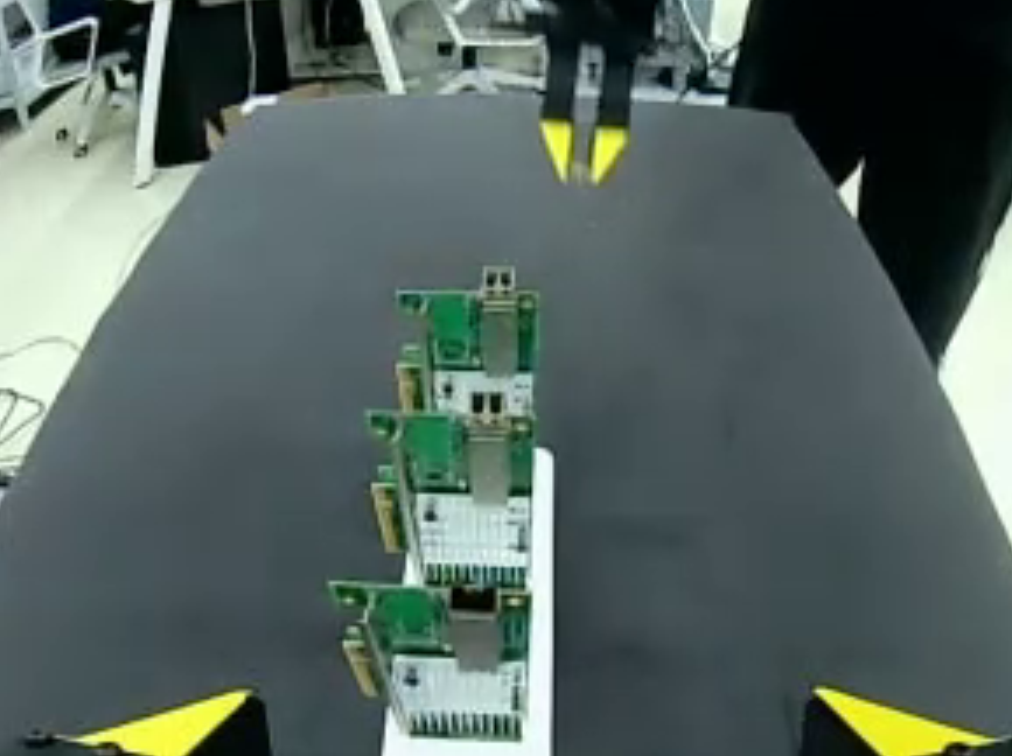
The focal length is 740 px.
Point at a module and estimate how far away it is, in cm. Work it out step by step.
Position in the image: (442, 652)
Endpoints: (347, 655), (526, 665)
Size in the image = √((526 - 347)² + (665 - 655)²) = 179 px
Actual size ≈ 6.3 cm
Depth = focal length × actual size / size in the image = 740 × 6.3 / 179 = 26.0 cm
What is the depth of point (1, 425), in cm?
148.6
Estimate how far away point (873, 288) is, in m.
0.58
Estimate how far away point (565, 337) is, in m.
0.53
